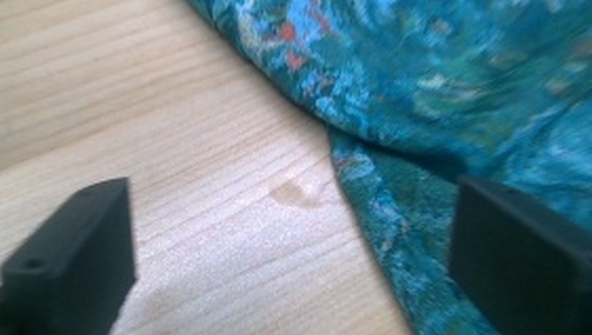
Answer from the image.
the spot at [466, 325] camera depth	14.0 centimetres
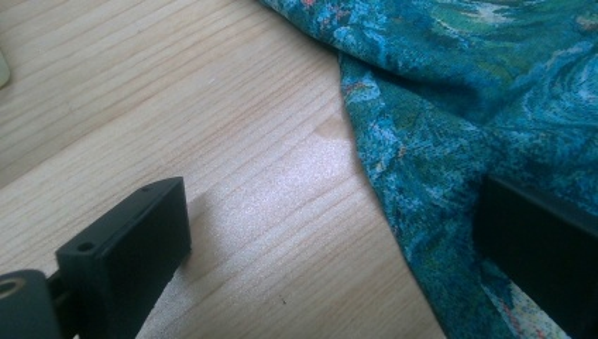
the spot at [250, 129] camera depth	11.1 centimetres
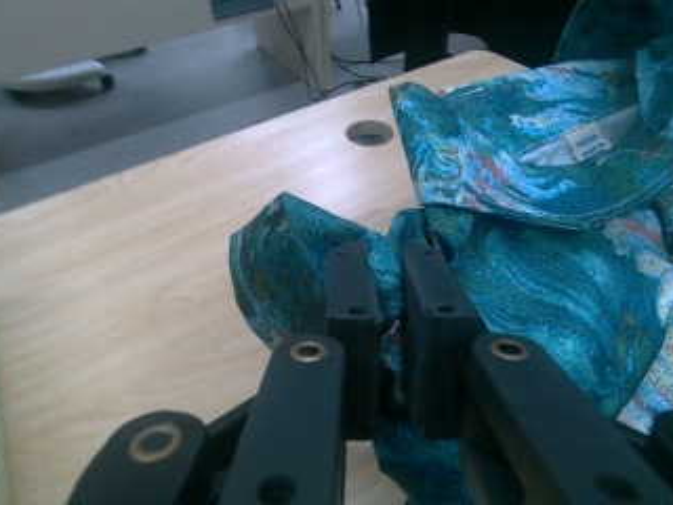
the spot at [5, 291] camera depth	33.5 centimetres
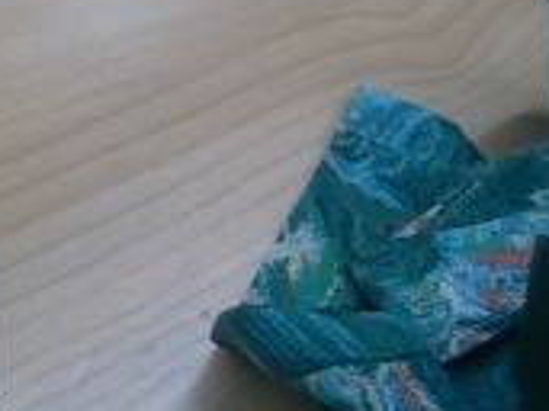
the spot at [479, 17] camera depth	26.1 centimetres
